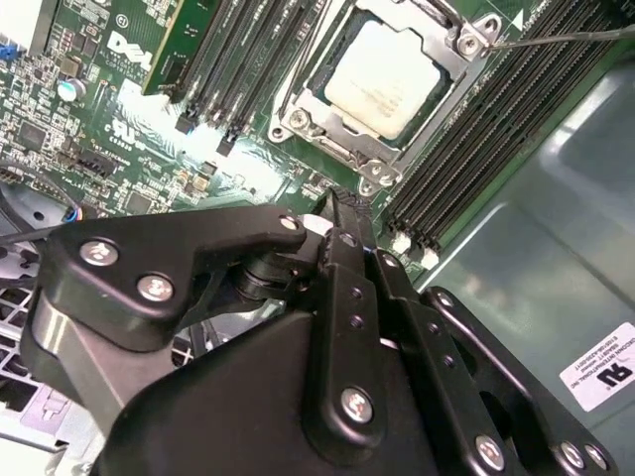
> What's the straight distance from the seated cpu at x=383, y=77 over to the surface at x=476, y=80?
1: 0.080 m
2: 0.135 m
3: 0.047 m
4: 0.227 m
3
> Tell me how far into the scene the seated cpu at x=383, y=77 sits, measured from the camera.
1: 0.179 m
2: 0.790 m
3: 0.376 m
1
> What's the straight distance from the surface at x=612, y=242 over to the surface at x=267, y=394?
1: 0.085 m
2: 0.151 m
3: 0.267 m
2
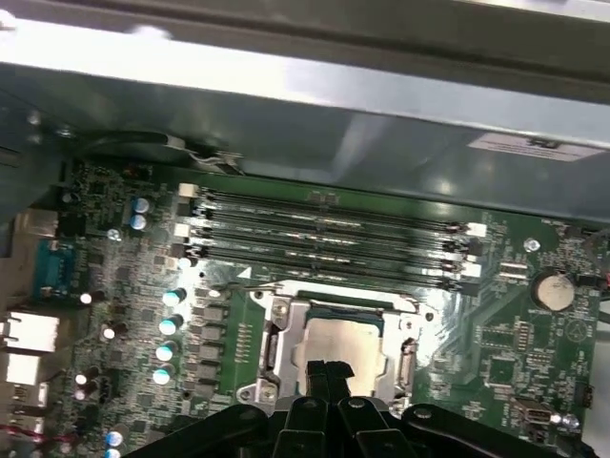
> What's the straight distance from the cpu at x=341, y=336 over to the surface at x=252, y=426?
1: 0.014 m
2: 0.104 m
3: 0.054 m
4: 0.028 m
2
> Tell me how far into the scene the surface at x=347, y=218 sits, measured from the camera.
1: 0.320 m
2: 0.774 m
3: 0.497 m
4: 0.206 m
4
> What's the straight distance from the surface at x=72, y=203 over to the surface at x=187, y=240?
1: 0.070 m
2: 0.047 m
1
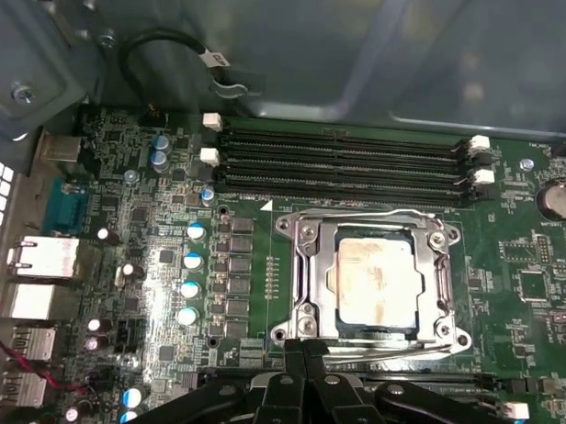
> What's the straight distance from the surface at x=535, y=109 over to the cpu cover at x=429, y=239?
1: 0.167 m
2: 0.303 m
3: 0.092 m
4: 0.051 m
3
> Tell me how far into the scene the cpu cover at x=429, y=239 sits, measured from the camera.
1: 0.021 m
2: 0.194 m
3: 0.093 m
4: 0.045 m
2
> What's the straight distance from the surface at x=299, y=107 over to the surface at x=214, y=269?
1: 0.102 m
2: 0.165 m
1
